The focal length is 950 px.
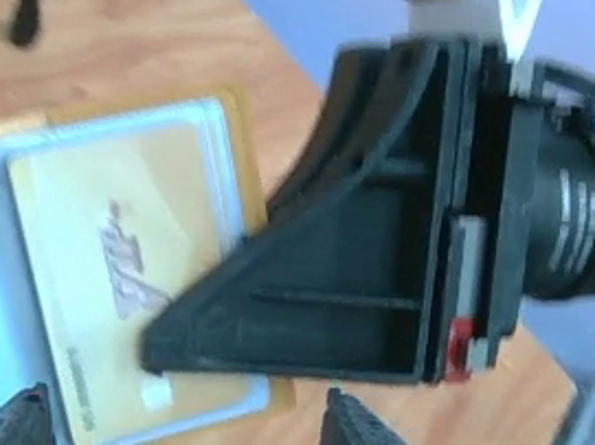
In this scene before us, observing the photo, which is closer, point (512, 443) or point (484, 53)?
point (484, 53)

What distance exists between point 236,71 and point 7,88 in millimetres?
225

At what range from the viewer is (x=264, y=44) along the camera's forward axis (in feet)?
2.511

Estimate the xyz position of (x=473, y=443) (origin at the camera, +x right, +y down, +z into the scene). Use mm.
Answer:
(111, 143, 614)

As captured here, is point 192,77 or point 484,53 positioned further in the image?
point 192,77

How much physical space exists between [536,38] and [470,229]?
50.9 centimetres

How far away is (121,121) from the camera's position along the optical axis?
0.855ft

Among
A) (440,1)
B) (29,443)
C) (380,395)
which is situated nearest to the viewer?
(29,443)

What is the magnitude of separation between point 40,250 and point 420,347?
0.364 ft

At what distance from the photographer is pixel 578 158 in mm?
296

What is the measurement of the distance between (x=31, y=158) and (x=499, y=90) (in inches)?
5.07

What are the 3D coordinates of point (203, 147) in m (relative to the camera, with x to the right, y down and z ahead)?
(-0.027, -0.021, 0.271)

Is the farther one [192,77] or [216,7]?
[216,7]

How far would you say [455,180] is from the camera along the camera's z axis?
0.900 ft

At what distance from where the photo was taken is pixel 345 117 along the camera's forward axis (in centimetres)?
29.9

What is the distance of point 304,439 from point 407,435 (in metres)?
0.092

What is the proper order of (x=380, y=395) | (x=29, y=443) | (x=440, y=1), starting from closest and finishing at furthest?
(x=29, y=443) → (x=440, y=1) → (x=380, y=395)

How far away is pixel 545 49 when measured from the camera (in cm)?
74.8

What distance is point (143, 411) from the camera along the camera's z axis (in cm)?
26.7

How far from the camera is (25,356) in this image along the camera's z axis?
9.77 inches

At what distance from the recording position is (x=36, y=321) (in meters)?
0.251

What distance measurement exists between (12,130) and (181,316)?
0.069 m

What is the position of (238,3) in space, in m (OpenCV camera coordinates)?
(-0.050, -0.176, 0.781)
